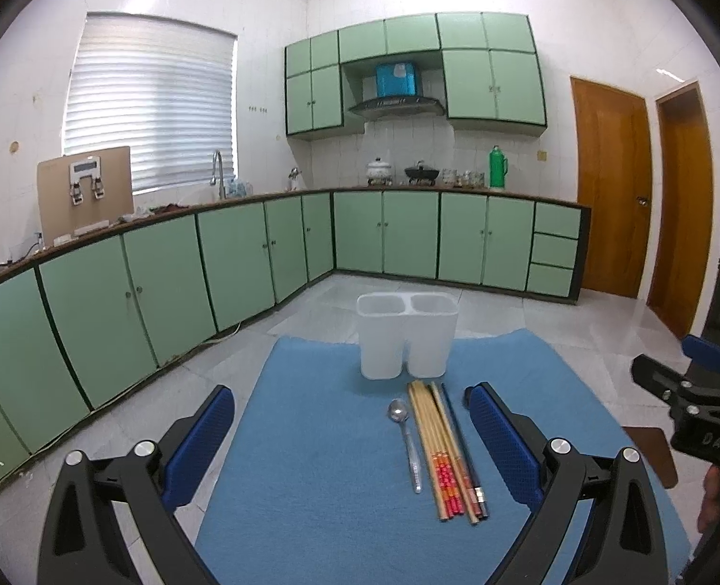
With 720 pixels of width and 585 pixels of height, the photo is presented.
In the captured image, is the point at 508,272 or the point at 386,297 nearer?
the point at 386,297

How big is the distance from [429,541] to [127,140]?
2167 millimetres

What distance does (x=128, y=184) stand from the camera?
3.492ft

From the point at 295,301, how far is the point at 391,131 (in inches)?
71.88

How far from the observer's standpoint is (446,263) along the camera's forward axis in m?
2.210

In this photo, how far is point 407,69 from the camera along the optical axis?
194.2cm

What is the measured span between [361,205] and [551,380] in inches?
84.50

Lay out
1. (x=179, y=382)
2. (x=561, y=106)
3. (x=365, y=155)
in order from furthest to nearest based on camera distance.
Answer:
(x=365, y=155) → (x=561, y=106) → (x=179, y=382)

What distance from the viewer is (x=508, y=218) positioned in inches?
73.37

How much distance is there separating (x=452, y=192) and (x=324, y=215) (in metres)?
1.059

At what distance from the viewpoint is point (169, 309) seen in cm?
121.9

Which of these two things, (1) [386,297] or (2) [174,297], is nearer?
(1) [386,297]

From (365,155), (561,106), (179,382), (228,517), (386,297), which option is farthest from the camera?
(365,155)

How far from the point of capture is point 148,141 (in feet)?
4.371

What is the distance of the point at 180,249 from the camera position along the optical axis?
123.7cm

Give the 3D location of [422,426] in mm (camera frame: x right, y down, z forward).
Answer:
(84, 177, 351)

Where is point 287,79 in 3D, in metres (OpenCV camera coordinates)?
(-0.694, -2.115, 2.252)

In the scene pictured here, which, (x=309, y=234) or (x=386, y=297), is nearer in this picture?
(x=386, y=297)

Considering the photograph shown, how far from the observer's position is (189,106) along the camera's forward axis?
151.5 centimetres

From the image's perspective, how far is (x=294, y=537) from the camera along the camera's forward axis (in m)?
0.207

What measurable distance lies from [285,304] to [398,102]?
5.985 feet

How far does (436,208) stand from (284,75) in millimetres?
2019

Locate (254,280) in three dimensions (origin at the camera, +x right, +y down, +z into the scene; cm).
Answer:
(-65.7, -7.5, 173.4)
